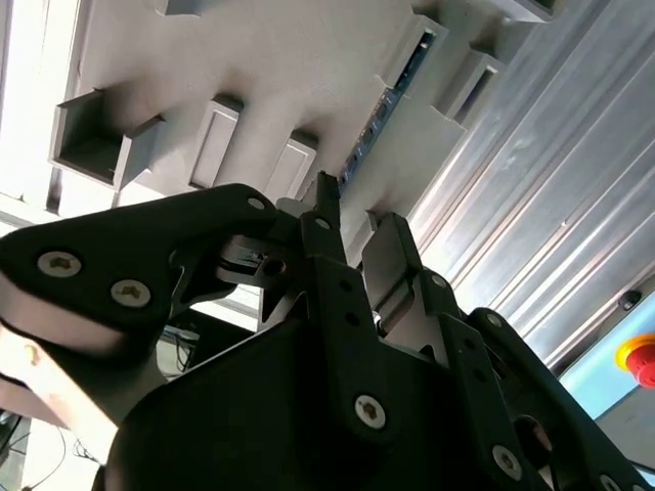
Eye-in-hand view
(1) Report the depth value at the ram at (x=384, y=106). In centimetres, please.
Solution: 21.7 centimetres
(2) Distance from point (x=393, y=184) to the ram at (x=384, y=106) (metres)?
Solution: 0.054 metres
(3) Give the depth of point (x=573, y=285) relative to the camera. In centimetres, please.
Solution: 30.0 centimetres
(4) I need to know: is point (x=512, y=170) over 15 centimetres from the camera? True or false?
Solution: true
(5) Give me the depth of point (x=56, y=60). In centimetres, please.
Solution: 22.4 centimetres
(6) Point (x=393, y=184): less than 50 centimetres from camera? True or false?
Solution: true
